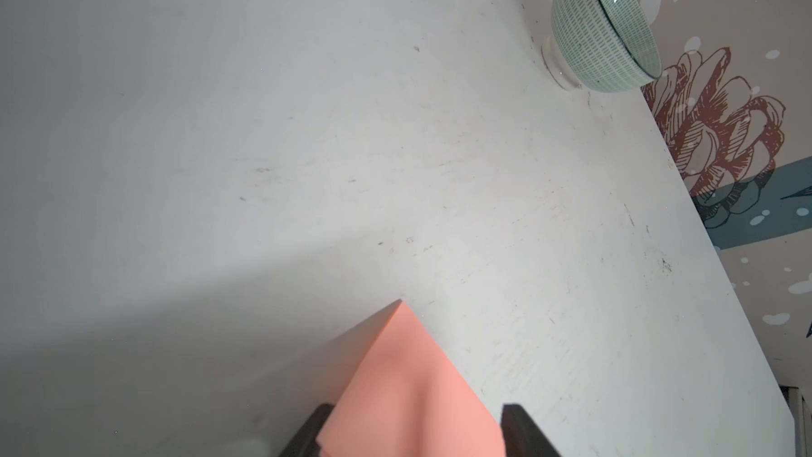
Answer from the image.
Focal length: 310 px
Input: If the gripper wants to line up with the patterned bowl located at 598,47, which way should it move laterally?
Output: right
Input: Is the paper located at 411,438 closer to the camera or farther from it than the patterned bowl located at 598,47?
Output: closer
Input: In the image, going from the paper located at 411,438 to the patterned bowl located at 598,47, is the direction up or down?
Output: up
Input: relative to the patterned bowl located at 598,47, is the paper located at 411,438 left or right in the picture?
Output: left
